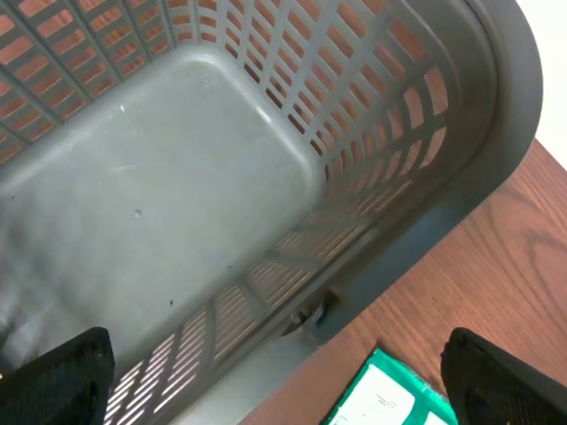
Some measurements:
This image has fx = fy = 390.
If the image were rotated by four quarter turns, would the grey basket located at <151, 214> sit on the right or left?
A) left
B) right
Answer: A
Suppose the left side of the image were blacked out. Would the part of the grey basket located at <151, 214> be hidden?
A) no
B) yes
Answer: B
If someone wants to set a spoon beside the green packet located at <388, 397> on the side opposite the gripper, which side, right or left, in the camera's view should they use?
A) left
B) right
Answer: B
